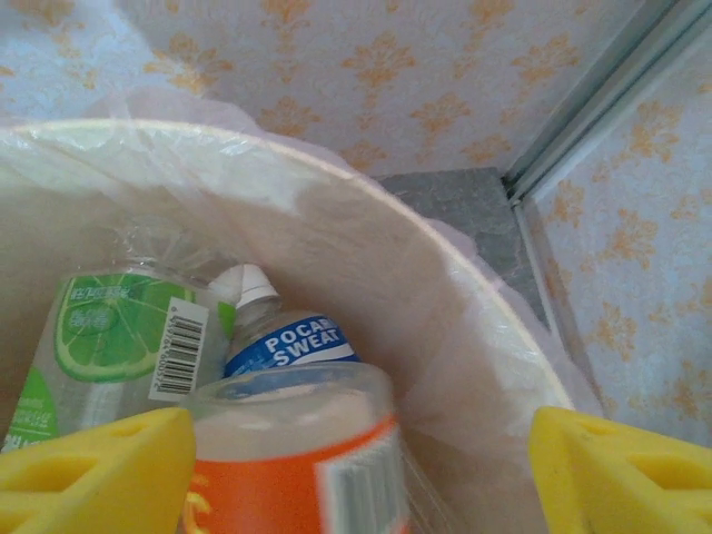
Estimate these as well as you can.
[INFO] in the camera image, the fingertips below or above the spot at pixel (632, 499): Above
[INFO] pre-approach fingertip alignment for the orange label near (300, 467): Left 17 millimetres; down 31 millimetres
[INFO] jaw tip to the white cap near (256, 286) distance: 120 millimetres
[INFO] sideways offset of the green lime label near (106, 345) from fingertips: Left 80 millimetres
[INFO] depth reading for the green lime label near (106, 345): 134 millimetres
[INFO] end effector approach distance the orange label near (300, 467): 14 millimetres
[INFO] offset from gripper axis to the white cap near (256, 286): Left 48 millimetres; down 25 millimetres
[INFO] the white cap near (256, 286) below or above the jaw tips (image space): Above
